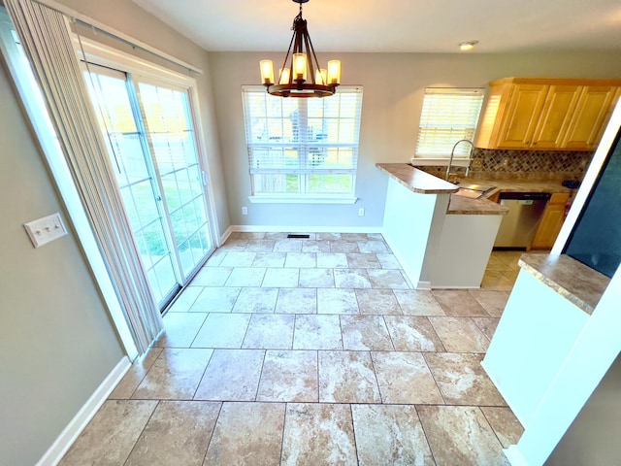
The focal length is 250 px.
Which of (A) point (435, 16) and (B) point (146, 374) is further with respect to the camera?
(A) point (435, 16)

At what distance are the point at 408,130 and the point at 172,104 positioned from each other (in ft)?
9.49

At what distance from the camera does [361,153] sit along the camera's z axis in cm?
353

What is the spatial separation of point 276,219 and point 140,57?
8.13 feet

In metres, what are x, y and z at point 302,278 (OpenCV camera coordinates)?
(-0.09, 0.51, 2.78)

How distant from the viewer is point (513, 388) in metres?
1.50

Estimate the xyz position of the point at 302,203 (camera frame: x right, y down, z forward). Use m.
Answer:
(-0.13, -0.46, 3.82)

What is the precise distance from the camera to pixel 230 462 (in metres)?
1.26

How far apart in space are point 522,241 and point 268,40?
13.1 ft

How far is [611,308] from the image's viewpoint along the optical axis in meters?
0.81

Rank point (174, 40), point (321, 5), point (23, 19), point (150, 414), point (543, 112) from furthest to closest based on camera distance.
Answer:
1. point (543, 112)
2. point (174, 40)
3. point (321, 5)
4. point (150, 414)
5. point (23, 19)

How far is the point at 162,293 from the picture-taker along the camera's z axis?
2369 millimetres

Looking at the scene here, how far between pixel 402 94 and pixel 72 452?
431 cm

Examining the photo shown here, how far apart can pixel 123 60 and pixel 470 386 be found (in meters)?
3.23

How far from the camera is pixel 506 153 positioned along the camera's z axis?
11.3 ft

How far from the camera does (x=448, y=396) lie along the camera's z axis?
158cm

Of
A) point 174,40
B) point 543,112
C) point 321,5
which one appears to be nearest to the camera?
point 321,5

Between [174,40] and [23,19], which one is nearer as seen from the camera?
[23,19]

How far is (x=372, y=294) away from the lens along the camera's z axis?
2.53 metres

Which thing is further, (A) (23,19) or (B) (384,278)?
(B) (384,278)

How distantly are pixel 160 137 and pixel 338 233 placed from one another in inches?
104

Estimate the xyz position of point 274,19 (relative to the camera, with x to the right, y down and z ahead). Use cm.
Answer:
(-32, -185, 213)

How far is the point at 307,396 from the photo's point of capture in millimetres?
1564
